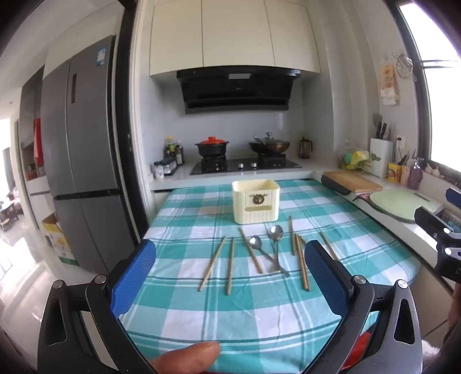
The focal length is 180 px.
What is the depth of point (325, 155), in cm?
122.3
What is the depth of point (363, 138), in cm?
94.5
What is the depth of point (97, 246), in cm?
108.1
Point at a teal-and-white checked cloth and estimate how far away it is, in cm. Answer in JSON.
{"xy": [271, 326], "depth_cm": 25.1}
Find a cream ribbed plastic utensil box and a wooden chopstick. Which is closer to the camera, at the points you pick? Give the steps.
Cream ribbed plastic utensil box: at (255, 199), depth ≈ 59.4 cm
Wooden chopstick: at (213, 260), depth ≈ 45.0 cm
Depths: 45.0 < 59.4
Answer: wooden chopstick
